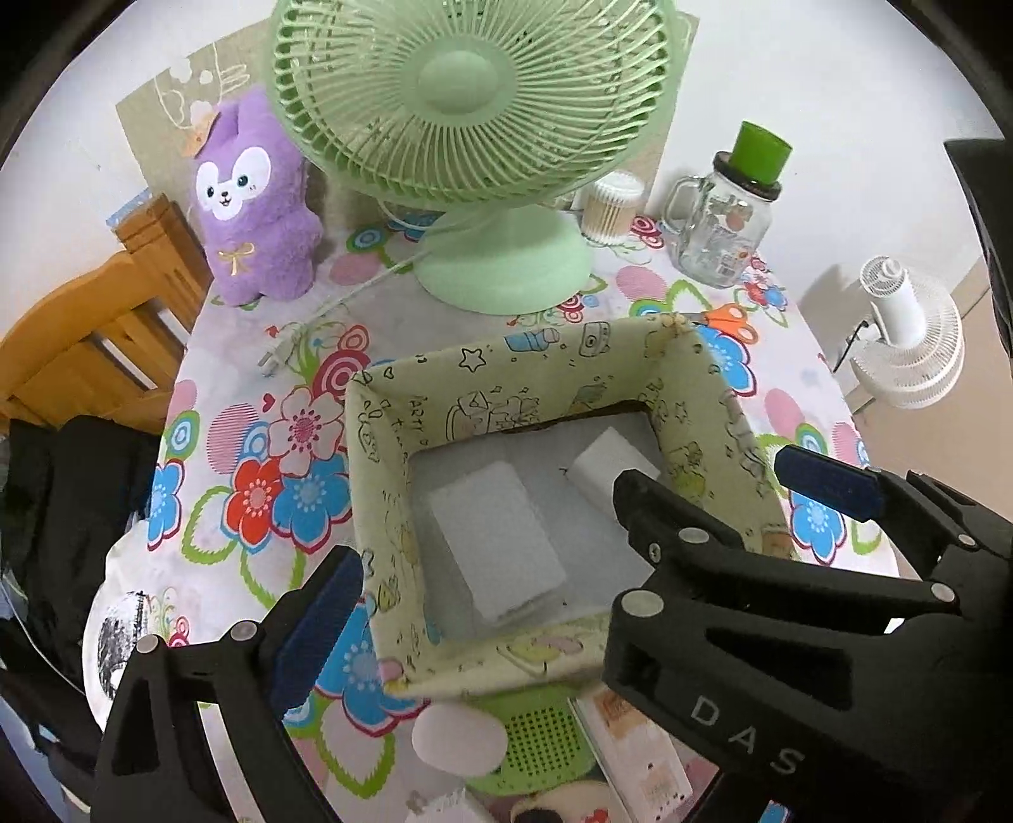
(1) From the camera's spot, on which side of the white block at [487, 518] should I tell someone to look for the purple plush, right or left?
Solution: left
(2) If the photo were rotated a quarter turn counterclockwise, would the purple plush end up nearer the top or bottom?
Solution: bottom
(3) If this photo were turned upside down, which would then appear higher in it: the white block at [487, 518] or the green fan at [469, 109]?
Solution: the white block
(4) If a depth cutoff kept only the closer of the green fan and the purple plush, would the green fan be cut out?
Solution: no
